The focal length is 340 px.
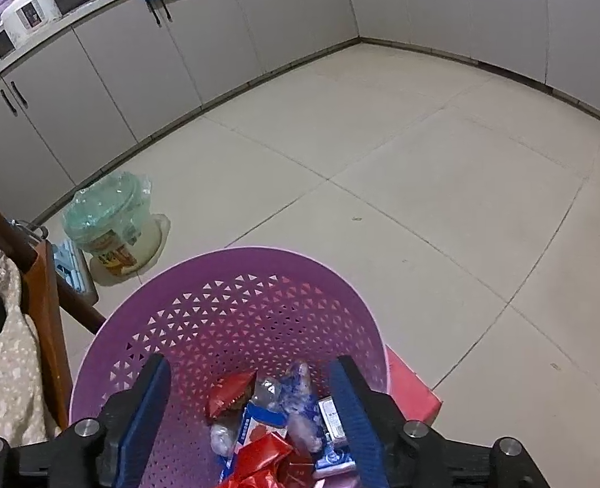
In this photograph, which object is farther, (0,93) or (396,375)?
(0,93)

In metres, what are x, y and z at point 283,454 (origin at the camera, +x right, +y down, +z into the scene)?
(-0.010, 0.198, 0.279)

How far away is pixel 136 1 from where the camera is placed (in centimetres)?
109.4

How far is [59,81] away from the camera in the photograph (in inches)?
42.19

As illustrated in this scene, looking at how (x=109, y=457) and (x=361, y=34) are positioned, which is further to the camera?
(x=361, y=34)

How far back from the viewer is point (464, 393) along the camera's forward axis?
1.707ft

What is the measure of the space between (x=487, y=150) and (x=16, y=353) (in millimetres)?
1236

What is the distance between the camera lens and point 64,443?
2.24 inches

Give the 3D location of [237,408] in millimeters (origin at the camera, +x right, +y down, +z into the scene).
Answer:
(-59, 165, 310)

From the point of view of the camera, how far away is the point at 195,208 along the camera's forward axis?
3.528 ft

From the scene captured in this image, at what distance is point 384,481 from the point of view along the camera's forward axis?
63 millimetres

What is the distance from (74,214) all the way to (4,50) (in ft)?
4.695

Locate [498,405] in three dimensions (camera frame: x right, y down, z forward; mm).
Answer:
(367, 273, 485)

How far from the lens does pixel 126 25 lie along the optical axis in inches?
44.60

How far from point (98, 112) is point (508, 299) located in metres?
1.660

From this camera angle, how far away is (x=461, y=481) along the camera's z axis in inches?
2.53

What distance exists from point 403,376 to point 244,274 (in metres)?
0.265

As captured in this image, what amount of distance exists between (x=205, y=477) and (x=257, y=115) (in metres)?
1.443

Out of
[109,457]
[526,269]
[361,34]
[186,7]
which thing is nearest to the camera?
[109,457]

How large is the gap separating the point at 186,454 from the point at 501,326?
610mm

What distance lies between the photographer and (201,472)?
0.932ft

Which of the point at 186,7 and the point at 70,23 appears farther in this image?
the point at 186,7

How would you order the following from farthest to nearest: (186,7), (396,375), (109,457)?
(186,7) > (396,375) > (109,457)
